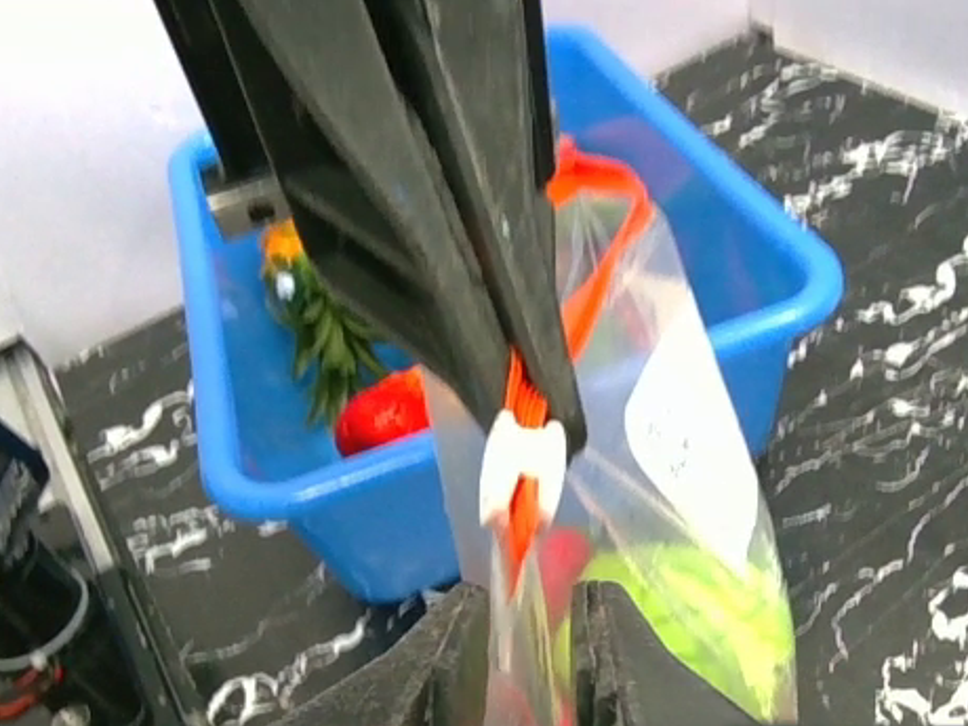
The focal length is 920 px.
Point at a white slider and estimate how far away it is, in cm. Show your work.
Pixel: (522, 451)
Edges: (480, 465), (561, 478)
Size in pixels = √((561 - 480)² + (478 - 465)²) = 82 px
Actual size ≈ 1.3 cm
Distance = focal length · actual size / size in pixels = 920 · 1.3 / 82 = 14.6 cm
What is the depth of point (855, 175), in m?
0.705
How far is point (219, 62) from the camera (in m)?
0.174
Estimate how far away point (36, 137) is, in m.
0.636
